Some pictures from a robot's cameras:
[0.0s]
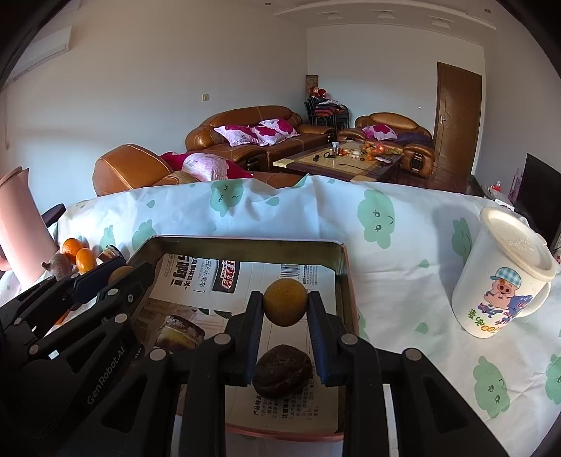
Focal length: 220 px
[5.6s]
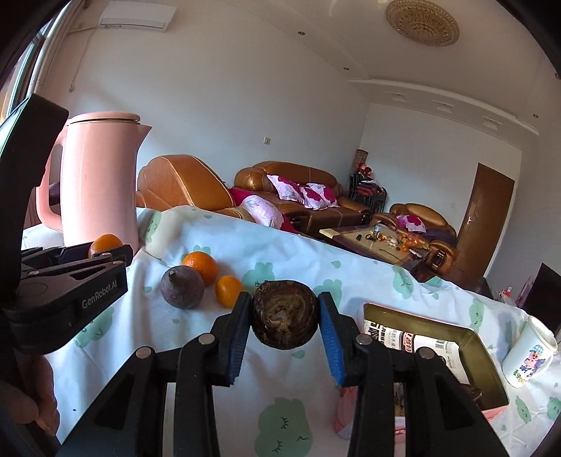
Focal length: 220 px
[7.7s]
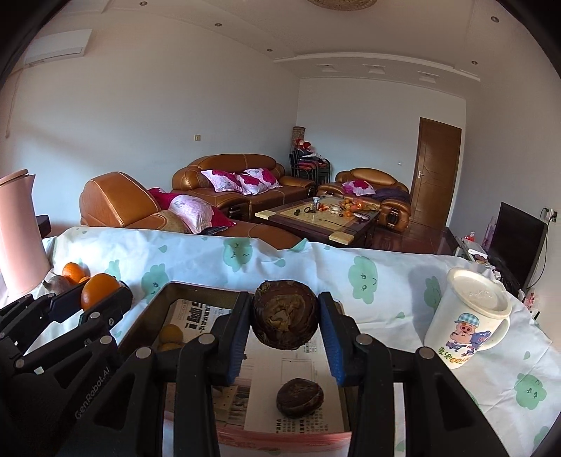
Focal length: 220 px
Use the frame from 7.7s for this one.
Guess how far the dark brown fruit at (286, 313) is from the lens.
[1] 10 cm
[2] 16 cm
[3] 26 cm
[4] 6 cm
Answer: [1]
